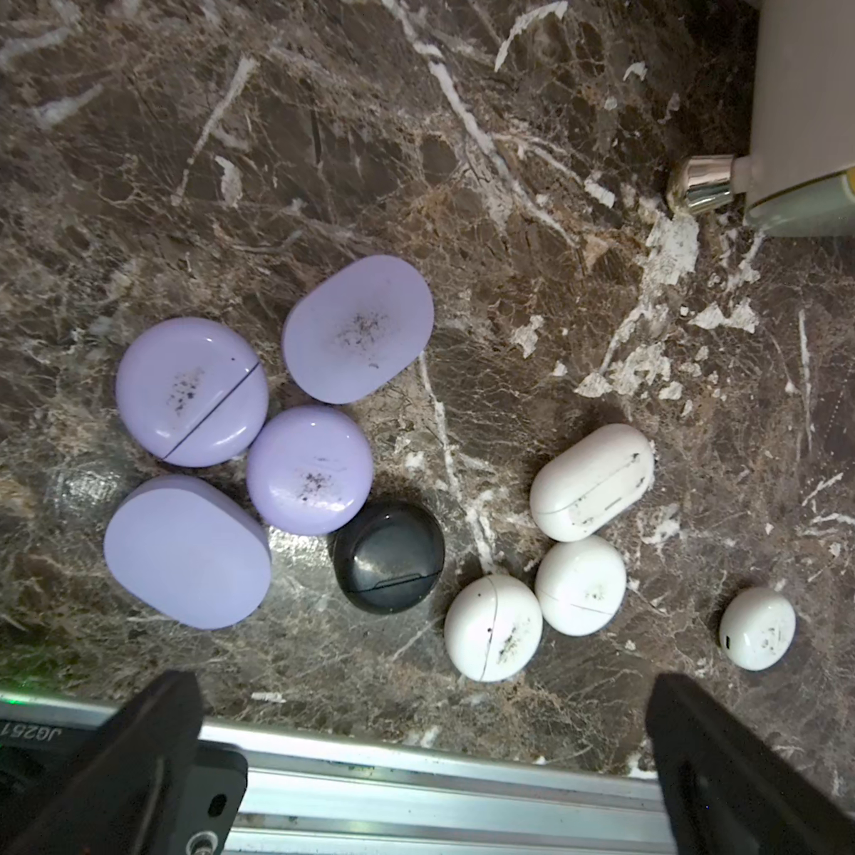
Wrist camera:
[request] side-to-side offset of the lone white case at 757,629 from fingertips
Report lengths in inches.
[reply] right 7.9
[request] can u tell if the loose black case at 389,556 is left or right of gripper
[reply] left
[request] fingertips to the loose black case at 389,556, forward component along the approach axis only? Report lengths in inches. Digits only.
[reply] 3.7
[request] Along the gripper's axis, how far is the lone white case at 757,629 ahead of the jaws? Report lengths in inches. Digits only.
[reply] 5.6
